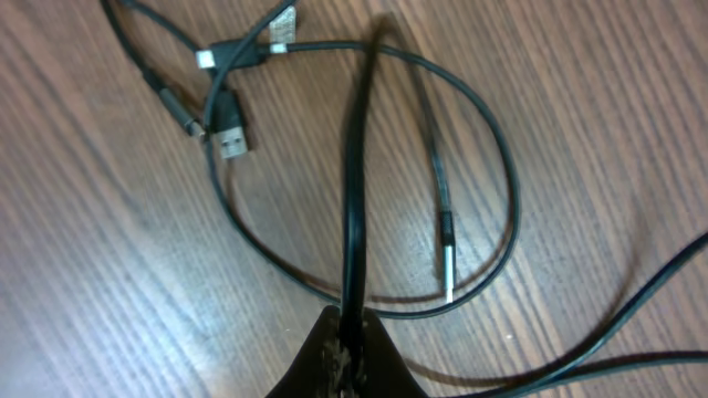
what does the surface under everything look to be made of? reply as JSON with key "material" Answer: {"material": "wood or wood-look laminate"}
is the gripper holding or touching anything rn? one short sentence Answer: It looks to be holding a black cable.
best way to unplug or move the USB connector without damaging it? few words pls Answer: grip the plug body, don't yank the wire
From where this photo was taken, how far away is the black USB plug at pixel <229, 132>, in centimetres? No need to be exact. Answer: About 17 cm.
